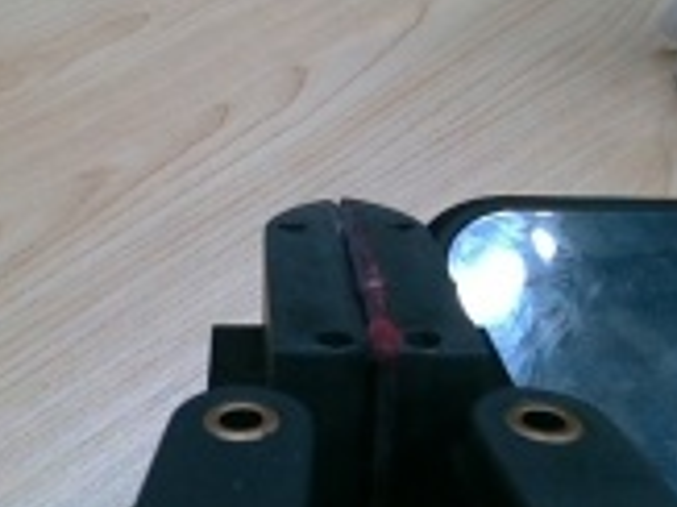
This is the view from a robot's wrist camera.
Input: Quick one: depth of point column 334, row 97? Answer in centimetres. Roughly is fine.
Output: Close to 29cm.
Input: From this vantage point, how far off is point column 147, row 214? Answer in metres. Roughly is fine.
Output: Roughly 0.25m from the viewpoint.
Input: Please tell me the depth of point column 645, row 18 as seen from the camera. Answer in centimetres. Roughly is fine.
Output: Looks like 35cm.
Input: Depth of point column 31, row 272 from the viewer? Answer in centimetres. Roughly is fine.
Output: About 23cm from the camera.
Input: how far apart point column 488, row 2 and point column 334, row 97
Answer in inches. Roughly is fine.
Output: approx 3in
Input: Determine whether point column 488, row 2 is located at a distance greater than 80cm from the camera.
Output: No.
